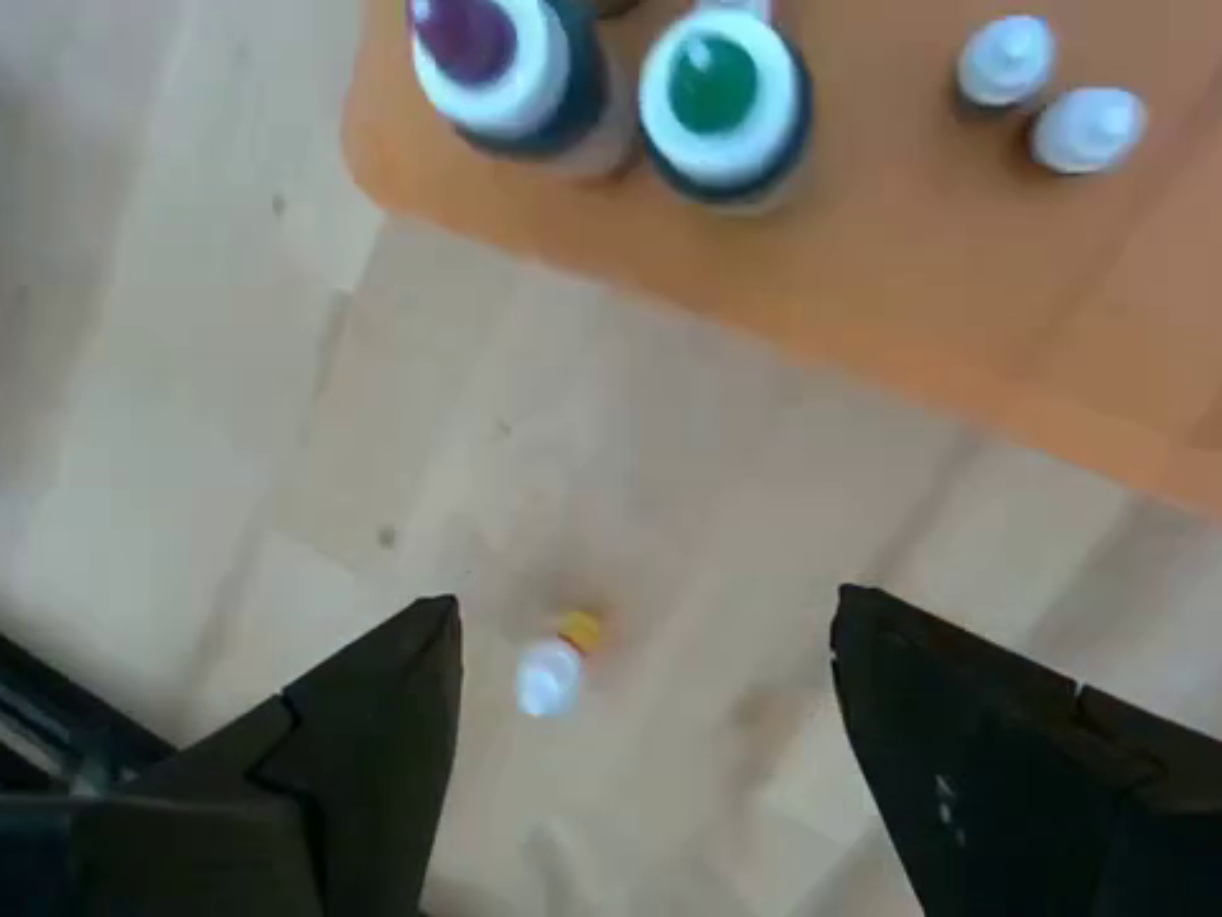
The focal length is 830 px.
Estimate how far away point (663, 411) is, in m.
0.258
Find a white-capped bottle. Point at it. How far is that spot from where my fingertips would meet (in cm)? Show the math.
Where the fingertips would meet: at (640, 611), depth ≈ 11.0 cm
White-capped bottle: at (1093, 126), depth ≈ 18.3 cm
Forward = object depth - fingertip depth = 18.3 - 11.0 = 7.3 cm
Right of the fingertips ≈ 10.9 cm
Down from the fingertips ≈ -9.6 cm
Distance = √(forward² + right² + down²) = √(7.3² + 10.9² + (-9.6)²) = 16.3 cm
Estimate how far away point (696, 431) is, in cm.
25.7
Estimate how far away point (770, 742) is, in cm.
27.9
